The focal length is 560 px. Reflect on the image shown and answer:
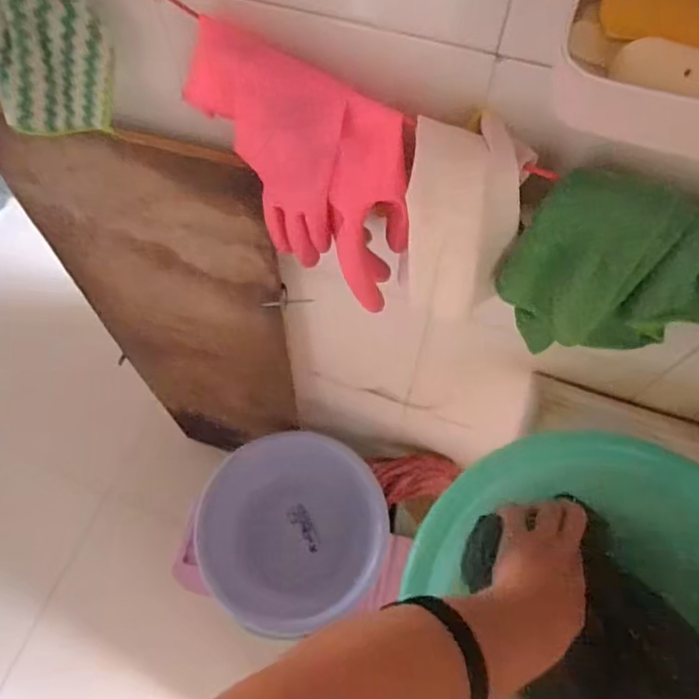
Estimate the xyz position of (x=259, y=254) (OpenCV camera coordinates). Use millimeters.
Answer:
(-97, -102, 595)

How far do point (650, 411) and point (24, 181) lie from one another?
29.50 inches

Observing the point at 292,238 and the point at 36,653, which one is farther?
the point at 36,653

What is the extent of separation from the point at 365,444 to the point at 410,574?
0.606 meters

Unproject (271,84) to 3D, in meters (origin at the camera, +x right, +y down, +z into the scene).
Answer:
(-0.054, -0.183, 0.378)

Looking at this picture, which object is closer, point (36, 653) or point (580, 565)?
point (580, 565)

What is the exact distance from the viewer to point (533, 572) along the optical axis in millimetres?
490

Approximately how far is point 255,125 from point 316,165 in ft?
0.189

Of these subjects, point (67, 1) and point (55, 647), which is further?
point (55, 647)

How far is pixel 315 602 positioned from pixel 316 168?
858mm

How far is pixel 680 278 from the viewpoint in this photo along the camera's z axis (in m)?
0.379

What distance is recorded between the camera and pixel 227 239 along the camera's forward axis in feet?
1.965

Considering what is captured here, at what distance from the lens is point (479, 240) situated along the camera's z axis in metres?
0.385

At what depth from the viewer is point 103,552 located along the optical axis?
1.590 m

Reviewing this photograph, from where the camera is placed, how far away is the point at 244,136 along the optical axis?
421 millimetres

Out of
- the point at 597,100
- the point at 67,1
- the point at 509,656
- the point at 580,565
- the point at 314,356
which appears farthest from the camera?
the point at 314,356

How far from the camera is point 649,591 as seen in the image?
54.9 centimetres

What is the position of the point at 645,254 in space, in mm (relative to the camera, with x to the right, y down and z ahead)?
(193, -62, 368)

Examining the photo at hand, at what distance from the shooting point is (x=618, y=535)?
1.855 ft

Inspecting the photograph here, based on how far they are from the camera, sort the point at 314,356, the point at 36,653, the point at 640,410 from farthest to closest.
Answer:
the point at 36,653 → the point at 314,356 → the point at 640,410

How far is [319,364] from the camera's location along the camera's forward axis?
97.5 centimetres

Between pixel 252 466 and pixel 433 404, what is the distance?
37.6 centimetres

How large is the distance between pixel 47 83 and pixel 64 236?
1.039 feet
